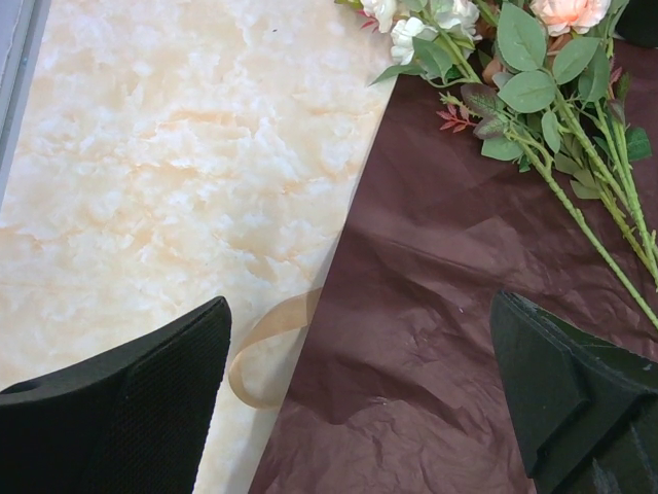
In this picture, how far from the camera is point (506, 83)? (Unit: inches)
13
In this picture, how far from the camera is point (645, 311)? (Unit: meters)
0.35
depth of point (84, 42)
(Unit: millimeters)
402
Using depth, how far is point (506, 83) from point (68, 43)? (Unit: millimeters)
373
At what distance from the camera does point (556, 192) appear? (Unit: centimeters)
36
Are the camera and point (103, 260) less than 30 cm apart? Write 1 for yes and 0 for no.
0
